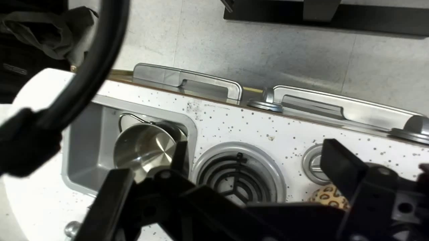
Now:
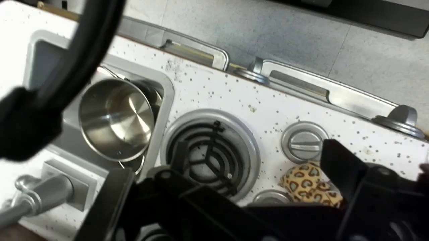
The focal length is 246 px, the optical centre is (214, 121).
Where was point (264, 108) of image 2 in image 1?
[281, 136]
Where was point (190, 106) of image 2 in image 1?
[213, 141]
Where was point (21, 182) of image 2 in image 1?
[70, 228]
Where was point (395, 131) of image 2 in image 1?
[412, 143]
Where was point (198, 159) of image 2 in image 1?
[226, 191]
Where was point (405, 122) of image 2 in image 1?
[420, 132]
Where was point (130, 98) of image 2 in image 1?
[157, 138]
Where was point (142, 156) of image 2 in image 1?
hidden
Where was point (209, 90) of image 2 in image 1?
[228, 125]
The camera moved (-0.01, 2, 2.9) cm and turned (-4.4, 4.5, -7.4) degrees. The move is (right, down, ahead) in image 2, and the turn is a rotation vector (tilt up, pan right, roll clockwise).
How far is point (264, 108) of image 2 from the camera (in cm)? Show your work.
In image 1: (281, 136)
Lens distortion: small
With the camera's turn undone = (281, 136) rotated by (4.4, -4.5, 7.4) degrees = (259, 124)
Shift in y = 124 - 108 = 16 px
Pixels from centre = 124 - 121 = 3 px
Depth = (focal length * move down - pixels from centre * move ahead) / shift = (246 * 2 - 3 * 2.9) / 16 = (492 - 8.7) / 16 = 483.3 / 16 = 30.2 cm
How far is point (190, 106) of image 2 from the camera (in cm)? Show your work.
In image 1: (213, 141)
Lens distortion: small
With the camera's turn undone = (213, 141) rotated by (4.4, -4.5, 7.4) degrees = (192, 121)
Shift in y = 121 - 106 = 15 px
Pixels from centre = 121 - 121 = 0 px
Depth = (focal length * move down - pixels from centre * move ahead) / shift = (246 * 2 - 0 * 2.9) / 15 = (492 - 0) / 15 = 492 / 15 = 32.8 cm
